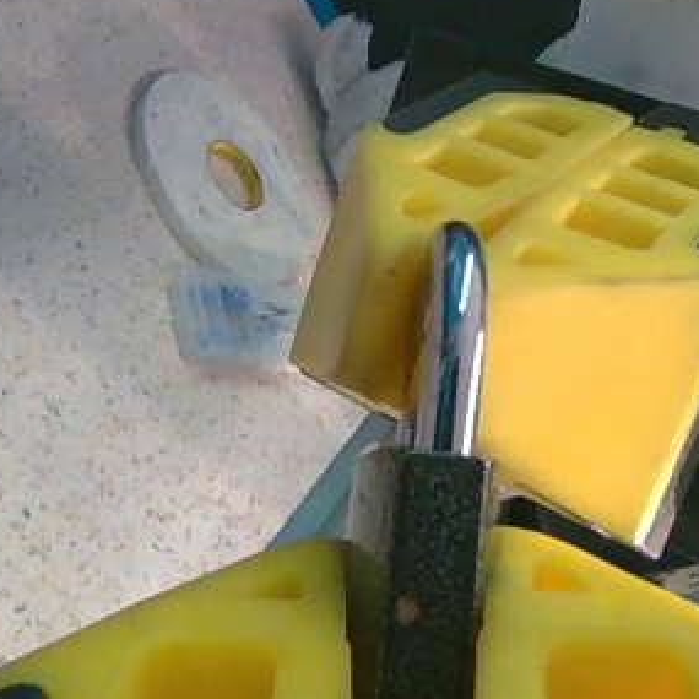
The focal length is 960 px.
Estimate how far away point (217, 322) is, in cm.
42.7
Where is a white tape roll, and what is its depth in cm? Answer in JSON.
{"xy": [190, 121], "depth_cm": 48.8}
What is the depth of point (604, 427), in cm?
10.0
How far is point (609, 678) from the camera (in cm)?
7.1
